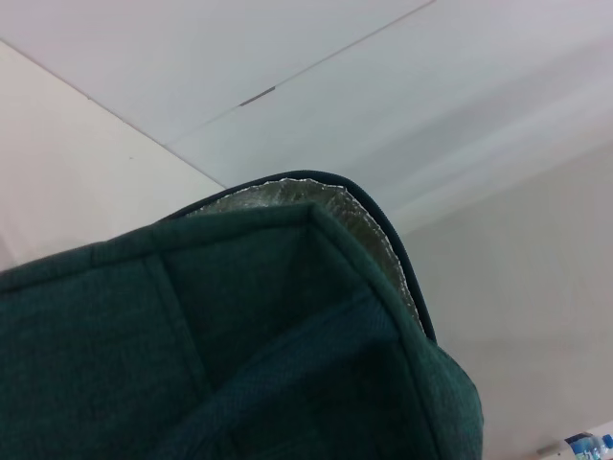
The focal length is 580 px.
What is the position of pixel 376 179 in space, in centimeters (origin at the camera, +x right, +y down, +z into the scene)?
(14.2, -9.9, 108.7)

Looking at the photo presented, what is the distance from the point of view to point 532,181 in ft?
5.519

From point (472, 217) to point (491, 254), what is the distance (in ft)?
0.395

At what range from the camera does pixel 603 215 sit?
164.5 centimetres

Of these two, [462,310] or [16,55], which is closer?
[16,55]

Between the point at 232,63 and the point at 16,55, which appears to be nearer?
the point at 16,55

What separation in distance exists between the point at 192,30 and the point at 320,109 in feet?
0.844

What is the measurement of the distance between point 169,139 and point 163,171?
0.041m

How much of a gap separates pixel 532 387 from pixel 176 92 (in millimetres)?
1449

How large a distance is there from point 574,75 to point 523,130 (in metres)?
0.202

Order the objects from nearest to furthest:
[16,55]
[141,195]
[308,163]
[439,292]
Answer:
[16,55]
[141,195]
[308,163]
[439,292]

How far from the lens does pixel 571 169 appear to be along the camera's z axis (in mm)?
1667

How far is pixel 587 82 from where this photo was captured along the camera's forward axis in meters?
1.047

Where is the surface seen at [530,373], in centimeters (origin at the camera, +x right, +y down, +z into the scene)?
(64.7, 39.6, 166.0)

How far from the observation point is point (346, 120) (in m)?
0.786

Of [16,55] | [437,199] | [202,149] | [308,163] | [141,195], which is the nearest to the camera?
[16,55]

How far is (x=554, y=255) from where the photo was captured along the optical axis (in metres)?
1.663

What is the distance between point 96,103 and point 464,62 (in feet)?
1.539

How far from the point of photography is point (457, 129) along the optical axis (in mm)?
1000

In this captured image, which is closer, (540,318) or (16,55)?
(16,55)

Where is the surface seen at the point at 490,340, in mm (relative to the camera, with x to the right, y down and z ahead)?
(545, 309, 1683)

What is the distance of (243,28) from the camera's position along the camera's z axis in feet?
1.717

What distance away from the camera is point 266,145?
764 mm
